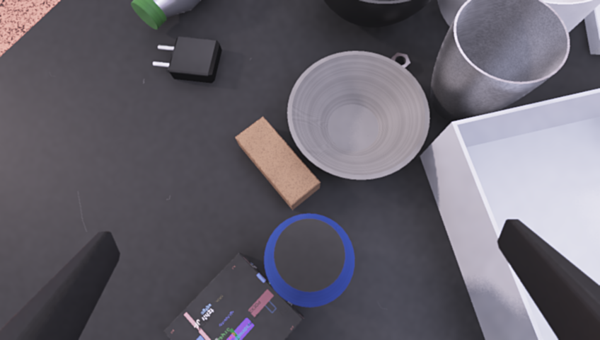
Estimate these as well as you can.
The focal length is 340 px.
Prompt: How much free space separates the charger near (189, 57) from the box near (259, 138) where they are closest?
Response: Roughly 6.8 centimeters.

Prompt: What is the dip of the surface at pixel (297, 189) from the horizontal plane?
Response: Roughly 0 degrees.

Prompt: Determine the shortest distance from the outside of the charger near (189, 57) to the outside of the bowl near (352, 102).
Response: Roughly 8.4 centimeters.

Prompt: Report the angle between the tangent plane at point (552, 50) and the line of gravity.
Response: Roughly 2 degrees.

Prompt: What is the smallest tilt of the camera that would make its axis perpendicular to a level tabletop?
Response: Roughly 17 degrees.

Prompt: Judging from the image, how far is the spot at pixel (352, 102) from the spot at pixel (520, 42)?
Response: Roughly 14.0 centimeters.

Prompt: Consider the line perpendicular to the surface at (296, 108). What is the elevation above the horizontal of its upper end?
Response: Roughly 44 degrees.

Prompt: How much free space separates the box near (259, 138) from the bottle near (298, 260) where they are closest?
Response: Roughly 2.2 centimeters.

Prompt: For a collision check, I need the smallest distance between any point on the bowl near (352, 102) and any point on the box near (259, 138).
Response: Roughly 1.1 centimeters.

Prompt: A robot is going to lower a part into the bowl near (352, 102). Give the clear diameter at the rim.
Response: Roughly 11.0 centimeters.

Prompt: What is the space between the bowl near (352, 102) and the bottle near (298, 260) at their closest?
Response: Roughly 4.4 centimeters.

